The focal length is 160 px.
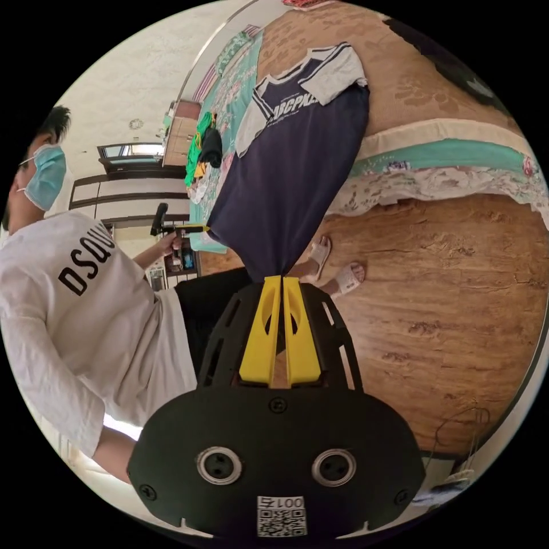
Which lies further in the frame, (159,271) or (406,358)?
(159,271)

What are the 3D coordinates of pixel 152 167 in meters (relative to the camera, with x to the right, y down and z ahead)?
(-2.415, -2.257, 2.189)

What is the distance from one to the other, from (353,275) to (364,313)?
221 millimetres

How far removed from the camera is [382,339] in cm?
70.3

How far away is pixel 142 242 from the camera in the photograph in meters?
2.802

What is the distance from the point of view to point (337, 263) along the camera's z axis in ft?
2.893

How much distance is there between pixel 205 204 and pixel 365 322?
1201 millimetres

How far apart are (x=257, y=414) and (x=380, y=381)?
105.6 cm

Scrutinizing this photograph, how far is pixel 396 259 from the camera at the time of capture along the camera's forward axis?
2.057ft

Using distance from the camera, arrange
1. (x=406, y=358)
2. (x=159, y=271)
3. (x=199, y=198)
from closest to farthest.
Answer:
(x=406, y=358) → (x=199, y=198) → (x=159, y=271)

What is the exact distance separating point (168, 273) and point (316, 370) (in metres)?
3.727

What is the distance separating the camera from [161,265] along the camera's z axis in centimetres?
296.8

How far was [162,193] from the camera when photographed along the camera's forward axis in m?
2.663

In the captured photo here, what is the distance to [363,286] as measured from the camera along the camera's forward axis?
773mm

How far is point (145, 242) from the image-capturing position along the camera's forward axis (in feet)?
9.361

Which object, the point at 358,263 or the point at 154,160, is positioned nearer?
the point at 358,263

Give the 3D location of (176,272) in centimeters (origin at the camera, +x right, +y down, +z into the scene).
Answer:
(-208.8, -16.3, 311.2)

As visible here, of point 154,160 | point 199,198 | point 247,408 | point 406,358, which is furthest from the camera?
point 154,160

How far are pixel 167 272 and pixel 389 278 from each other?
369.2 cm

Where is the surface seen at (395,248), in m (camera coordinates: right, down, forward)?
(0.579, -0.149, 0.622)

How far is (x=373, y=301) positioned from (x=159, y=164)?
395.4 centimetres

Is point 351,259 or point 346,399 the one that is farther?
point 351,259

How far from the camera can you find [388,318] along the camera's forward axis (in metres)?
0.678
